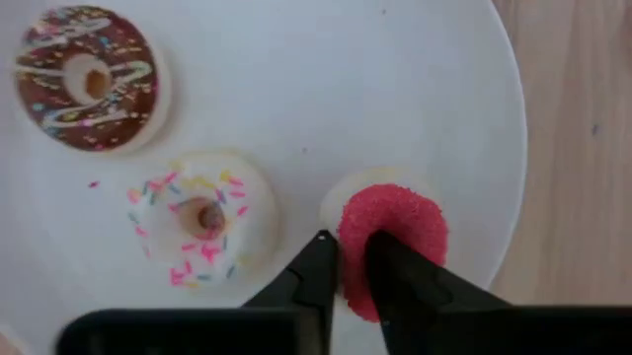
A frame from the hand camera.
Please say which is closer to the gripper's fingertips: the plate at pixel (295, 99) or the small brown donut at pixel (89, 80).
plate
On the screen, which way vertically is the plate at pixel (295, 99) from the small red donut at pixel (401, 237)? Up or down?
up
Would a straight-line move of 30 mm from the gripper's fingertips be too short to reach the small white sprinkled donut at pixel (201, 217)? Write 1 for yes and 0 for no.
1
is the gripper left of the small red donut at pixel (401, 237)? Write 1 for yes and 0 for no.
1
